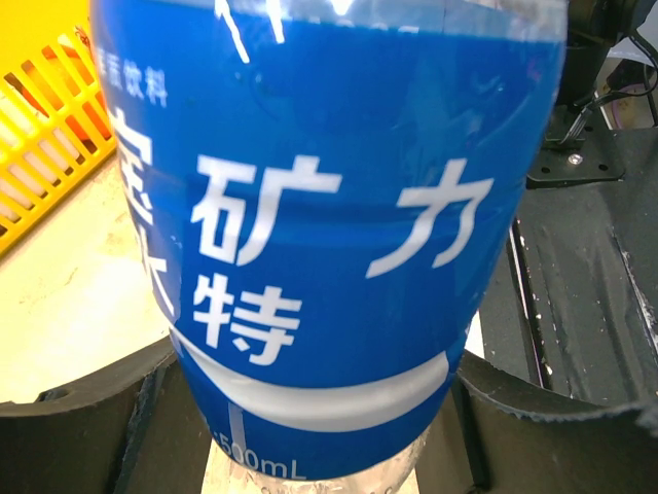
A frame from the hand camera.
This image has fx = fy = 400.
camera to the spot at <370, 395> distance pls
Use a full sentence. The camera sees the spot at <370, 395> at a depth of 0.067 m.
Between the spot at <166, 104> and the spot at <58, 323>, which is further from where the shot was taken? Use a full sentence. As for the spot at <58, 323> and the spot at <166, 104>, the farther away is the spot at <58, 323>.
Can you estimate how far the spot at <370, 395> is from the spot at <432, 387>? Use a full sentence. A straight line from the spot at <432, 387> to the spot at <370, 395> would be 0.015 m long.
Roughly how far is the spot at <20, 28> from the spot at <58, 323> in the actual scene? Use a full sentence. The direct distance between the spot at <20, 28> and the spot at <58, 323> works out to 0.208 m.
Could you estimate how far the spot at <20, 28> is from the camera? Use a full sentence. The spot at <20, 28> appears at a camera distance of 0.272 m.
